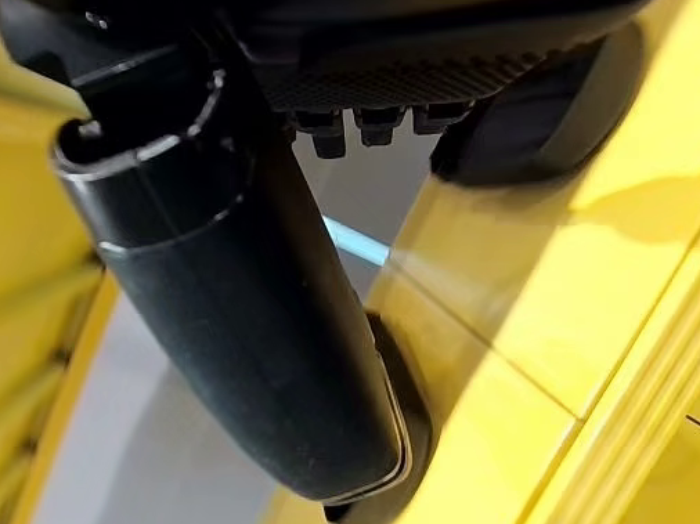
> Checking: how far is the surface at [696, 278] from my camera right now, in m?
Close to 0.231 m.
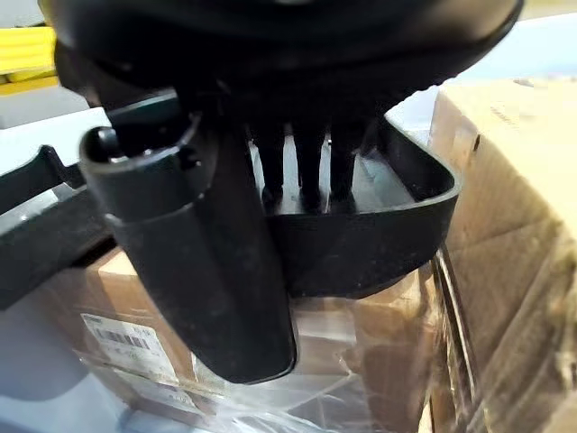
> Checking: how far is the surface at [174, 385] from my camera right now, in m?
Close to 0.184 m.
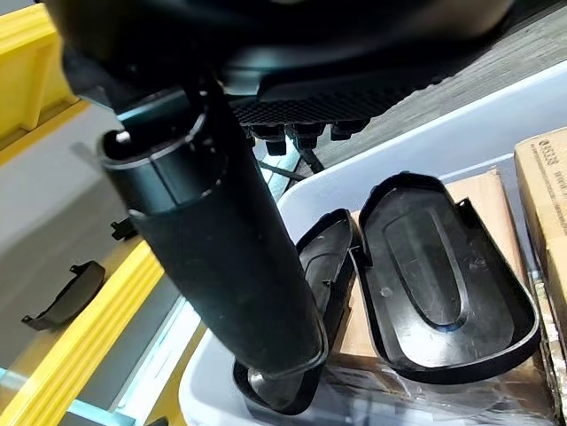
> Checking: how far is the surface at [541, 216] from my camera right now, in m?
Close to 0.237 m.
